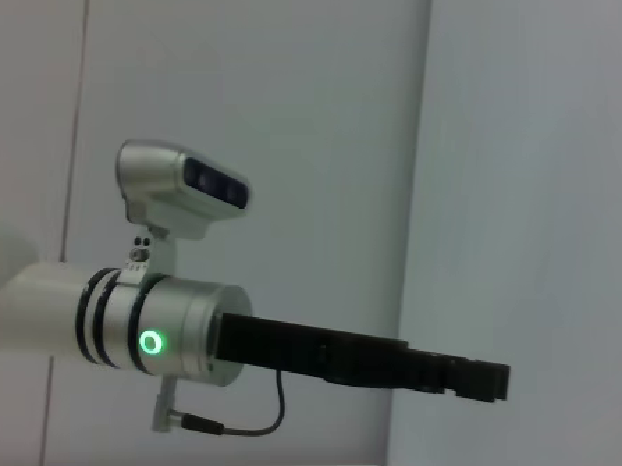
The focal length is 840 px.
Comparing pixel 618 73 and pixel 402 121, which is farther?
pixel 402 121

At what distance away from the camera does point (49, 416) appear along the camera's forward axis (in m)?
0.812

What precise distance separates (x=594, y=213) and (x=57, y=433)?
0.532 m

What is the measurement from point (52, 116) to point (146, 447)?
337mm

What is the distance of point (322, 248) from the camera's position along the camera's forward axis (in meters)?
0.914

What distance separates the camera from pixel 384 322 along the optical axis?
3.123 ft

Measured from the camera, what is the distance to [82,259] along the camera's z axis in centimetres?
80.9

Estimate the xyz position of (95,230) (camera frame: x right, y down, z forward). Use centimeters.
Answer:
(-20.6, -0.2, 81.0)

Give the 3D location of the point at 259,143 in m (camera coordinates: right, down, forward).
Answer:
(-0.053, -0.091, 0.869)

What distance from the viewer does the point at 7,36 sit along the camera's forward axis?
0.759 m

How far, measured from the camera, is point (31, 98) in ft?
2.535

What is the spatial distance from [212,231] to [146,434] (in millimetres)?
216

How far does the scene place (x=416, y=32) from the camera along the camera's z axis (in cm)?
92.5

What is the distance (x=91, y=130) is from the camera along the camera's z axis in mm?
797

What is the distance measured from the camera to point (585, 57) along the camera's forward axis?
27.14 inches

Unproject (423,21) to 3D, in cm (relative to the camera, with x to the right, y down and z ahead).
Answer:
(12.2, -22.9, 92.1)

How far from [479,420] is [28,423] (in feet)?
1.398

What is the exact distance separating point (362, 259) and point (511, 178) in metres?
0.226

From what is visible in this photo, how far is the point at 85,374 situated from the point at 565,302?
0.456m
